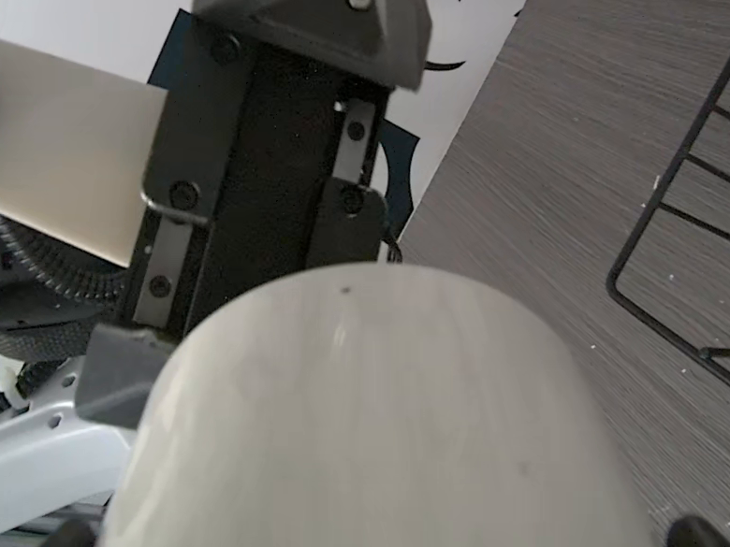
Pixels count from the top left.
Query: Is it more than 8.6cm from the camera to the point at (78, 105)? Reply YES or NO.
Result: YES
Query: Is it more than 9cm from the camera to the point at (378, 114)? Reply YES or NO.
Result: YES
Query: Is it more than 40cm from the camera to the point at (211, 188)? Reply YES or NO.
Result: NO
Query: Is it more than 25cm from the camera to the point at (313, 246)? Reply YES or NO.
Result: NO
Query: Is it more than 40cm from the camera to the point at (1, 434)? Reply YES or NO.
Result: NO
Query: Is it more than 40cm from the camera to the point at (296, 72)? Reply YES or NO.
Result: NO
